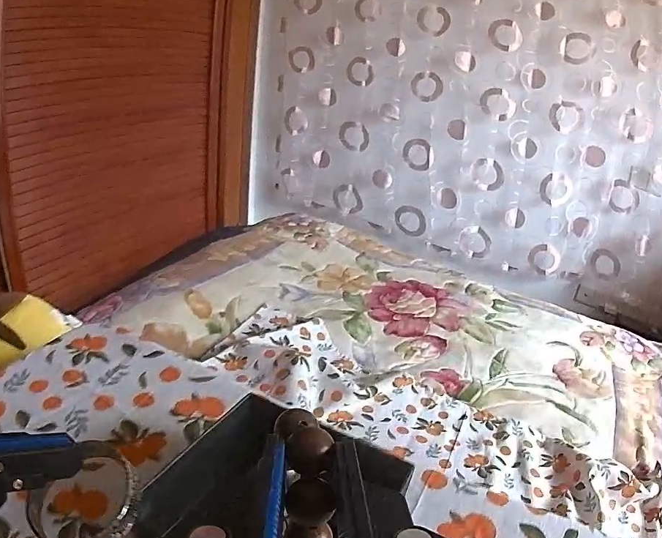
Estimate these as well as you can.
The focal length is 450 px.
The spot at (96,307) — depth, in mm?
From the viewpoint of this photo, the spot at (96,307) is 886 mm away.
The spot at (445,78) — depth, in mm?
From the viewpoint of this photo, the spot at (445,78) is 1828 mm away.
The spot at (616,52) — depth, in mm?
From the viewpoint of this photo, the spot at (616,52) is 1441 mm away.
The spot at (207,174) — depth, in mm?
From the viewpoint of this photo, the spot at (207,174) is 1337 mm away.
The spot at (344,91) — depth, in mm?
From the viewpoint of this photo, the spot at (344,91) is 2048 mm away.
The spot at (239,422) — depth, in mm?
From the viewpoint of this photo, the spot at (239,422) is 293 mm away.
